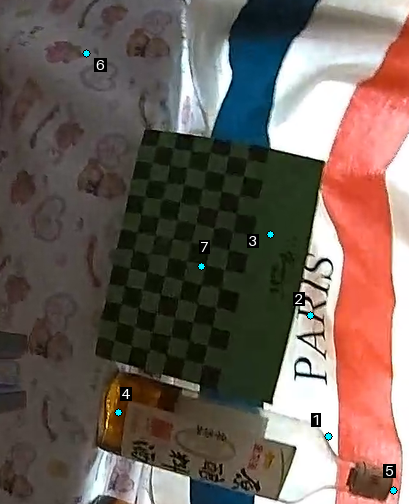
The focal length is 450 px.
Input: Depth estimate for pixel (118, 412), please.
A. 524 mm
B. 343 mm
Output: B
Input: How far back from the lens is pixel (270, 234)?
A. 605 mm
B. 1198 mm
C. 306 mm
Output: C
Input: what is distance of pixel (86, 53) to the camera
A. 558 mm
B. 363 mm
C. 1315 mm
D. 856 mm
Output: B
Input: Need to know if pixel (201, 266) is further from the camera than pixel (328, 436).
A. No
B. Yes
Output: A
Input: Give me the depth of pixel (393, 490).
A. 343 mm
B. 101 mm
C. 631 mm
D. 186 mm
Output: A
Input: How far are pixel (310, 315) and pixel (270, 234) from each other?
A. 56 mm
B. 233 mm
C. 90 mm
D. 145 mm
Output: D
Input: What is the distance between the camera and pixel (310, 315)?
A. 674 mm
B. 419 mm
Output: B
